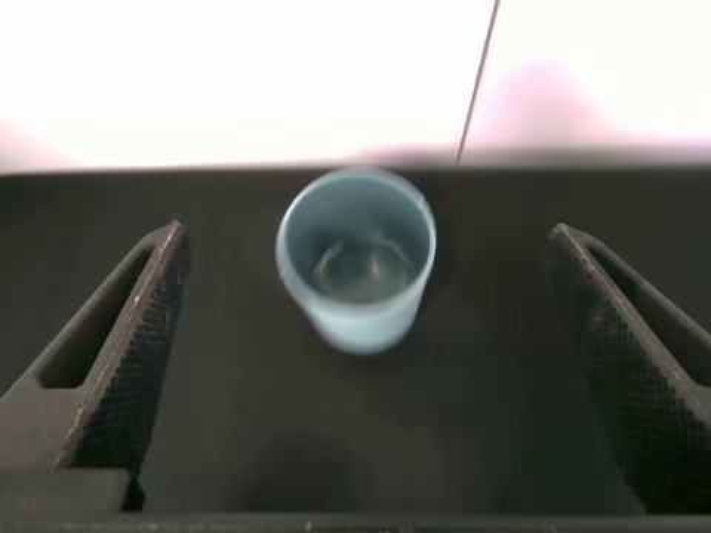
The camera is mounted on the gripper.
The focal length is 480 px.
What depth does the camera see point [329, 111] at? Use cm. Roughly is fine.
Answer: 31 centimeters from the camera.
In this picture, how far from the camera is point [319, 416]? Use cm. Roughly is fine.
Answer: It's about 29 centimeters away.
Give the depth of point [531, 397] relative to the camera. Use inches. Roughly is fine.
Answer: Somewhere near 11 inches.
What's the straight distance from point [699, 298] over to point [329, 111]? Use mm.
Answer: Somewhere around 252 millimeters.
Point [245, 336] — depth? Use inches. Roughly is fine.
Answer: Roughly 12 inches.
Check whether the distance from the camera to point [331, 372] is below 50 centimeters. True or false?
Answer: True.
